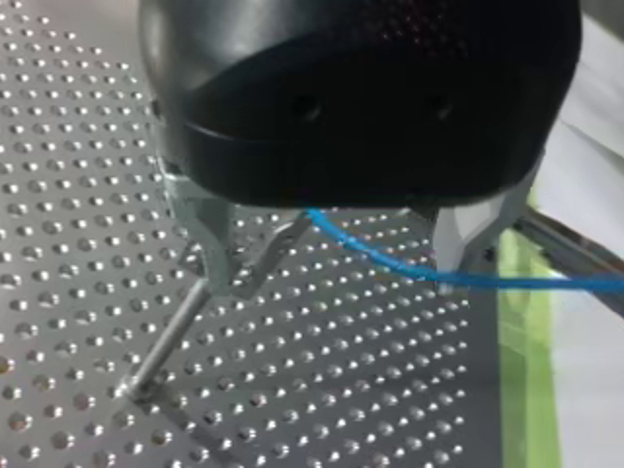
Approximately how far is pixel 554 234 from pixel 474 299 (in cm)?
17.3

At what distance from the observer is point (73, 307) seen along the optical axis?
0.299 metres

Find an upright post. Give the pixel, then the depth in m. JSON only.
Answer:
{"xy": [170, 338], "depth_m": 0.252}

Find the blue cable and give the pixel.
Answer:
[422,273]

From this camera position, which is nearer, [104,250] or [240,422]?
[240,422]

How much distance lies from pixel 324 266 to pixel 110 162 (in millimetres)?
153

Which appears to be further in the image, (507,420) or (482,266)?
(482,266)

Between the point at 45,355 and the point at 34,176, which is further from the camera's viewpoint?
the point at 34,176

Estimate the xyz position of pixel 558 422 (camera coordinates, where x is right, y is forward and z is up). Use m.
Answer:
(0.174, 0.422, -0.133)

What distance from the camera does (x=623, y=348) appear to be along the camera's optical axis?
0.514 meters

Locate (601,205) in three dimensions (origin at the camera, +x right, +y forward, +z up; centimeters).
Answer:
(31.4, 65.7, 3.0)

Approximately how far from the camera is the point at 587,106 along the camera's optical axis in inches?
32.90

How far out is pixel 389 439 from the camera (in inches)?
13.58

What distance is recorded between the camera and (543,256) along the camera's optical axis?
549 millimetres

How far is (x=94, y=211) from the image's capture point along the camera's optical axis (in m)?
0.338

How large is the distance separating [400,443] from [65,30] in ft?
1.158

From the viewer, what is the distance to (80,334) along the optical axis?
0.292m

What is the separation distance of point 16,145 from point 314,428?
0.772 ft

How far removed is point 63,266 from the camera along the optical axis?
12.27 inches
